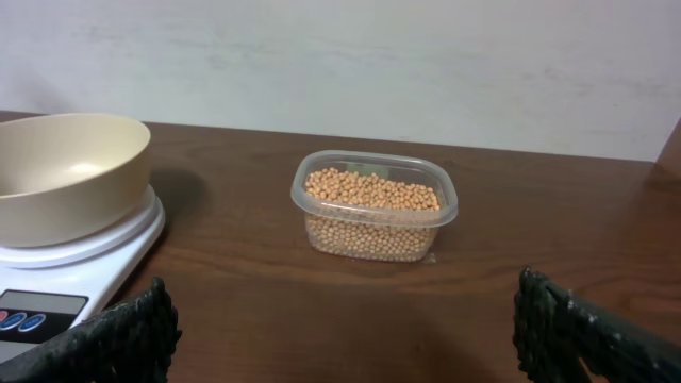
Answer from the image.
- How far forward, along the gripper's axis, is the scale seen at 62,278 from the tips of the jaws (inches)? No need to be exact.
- 6 inches
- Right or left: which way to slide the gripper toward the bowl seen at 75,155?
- Left
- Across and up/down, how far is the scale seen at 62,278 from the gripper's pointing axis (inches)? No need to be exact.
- Left by 9 inches / down by 4 inches
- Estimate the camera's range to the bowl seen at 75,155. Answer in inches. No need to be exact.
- 15 inches
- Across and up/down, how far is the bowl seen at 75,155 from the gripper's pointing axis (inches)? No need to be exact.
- Left by 11 inches / down by 2 inches
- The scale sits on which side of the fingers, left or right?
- Left
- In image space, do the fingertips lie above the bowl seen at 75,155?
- No
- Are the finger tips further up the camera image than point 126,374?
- Yes
